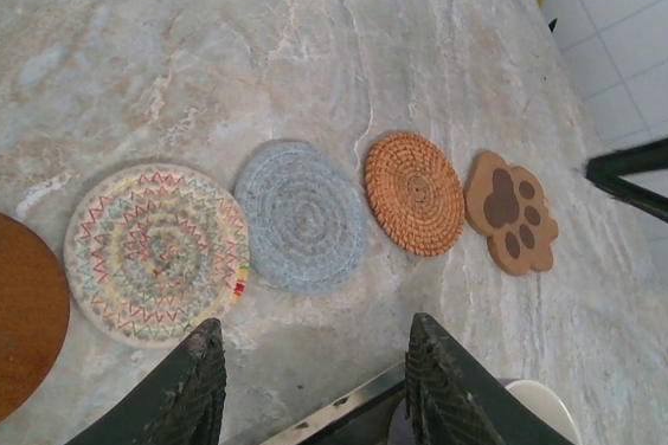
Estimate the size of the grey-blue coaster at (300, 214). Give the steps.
Actual size ≈ 10.8 cm
Edges: (284, 140), (321, 289)
Size in the image = √((321 - 284)² + (289 - 140)²) = 154 px
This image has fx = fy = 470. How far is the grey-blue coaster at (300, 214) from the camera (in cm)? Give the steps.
Distance = focal length · actual size / size in the image = 470 · 10.8 / 154 = 33.0 cm
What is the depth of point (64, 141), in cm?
26.7
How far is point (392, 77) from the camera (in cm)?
42.6
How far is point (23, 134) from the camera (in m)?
0.258
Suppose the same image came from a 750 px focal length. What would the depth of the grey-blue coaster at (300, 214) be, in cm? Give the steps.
Distance = focal length · actual size / size in the image = 750 · 10.8 / 154 = 52.6 cm
